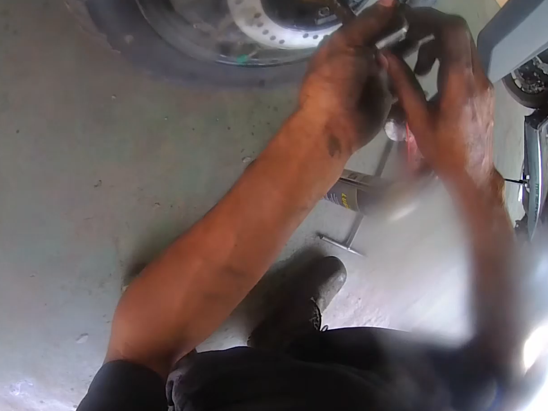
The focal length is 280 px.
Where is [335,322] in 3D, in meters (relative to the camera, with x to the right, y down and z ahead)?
(0.186, 0.334, 0.736)

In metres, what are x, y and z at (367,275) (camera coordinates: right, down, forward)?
(0.265, 0.193, 0.727)

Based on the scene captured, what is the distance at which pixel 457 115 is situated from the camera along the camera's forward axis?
0.478 feet

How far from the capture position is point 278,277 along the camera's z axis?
584 mm

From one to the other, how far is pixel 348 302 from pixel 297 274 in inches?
10.28

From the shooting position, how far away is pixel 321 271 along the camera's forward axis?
1.905 feet

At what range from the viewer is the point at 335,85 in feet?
0.551

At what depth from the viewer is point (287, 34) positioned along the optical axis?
0.248 m

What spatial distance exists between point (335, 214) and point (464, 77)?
0.520 m

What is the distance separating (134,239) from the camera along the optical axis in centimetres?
40.0

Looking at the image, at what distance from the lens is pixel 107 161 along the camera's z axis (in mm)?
350

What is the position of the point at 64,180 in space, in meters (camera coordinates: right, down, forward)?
(-0.305, -0.039, 0.318)

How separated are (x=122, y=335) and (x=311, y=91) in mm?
234

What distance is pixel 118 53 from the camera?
0.712ft

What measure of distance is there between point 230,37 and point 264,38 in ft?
0.231

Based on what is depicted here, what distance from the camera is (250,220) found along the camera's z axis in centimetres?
18.9
